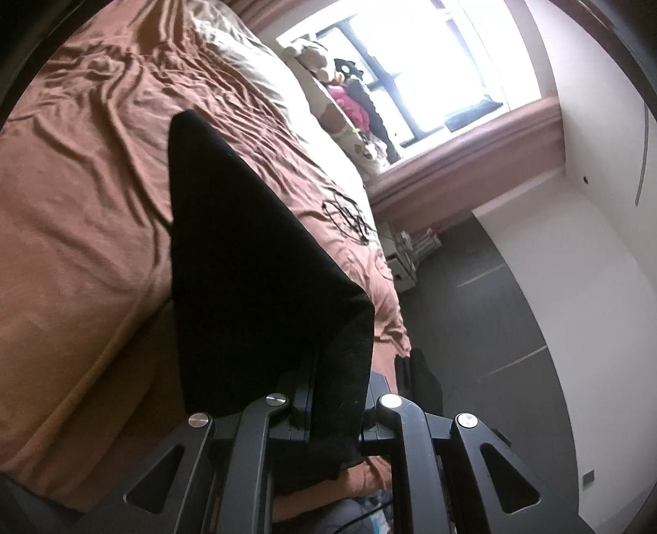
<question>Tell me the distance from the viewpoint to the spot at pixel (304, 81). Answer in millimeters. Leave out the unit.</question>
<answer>1150</answer>
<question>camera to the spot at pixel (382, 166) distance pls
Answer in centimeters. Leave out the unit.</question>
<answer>168.7</answer>
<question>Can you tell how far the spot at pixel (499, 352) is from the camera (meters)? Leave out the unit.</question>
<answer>1.337</answer>
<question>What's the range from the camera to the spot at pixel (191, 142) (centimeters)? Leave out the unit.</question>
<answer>9.5</answer>
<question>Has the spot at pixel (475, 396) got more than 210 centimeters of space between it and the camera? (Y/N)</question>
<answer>N</answer>
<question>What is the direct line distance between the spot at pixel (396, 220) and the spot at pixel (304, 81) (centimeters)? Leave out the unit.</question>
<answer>121.1</answer>
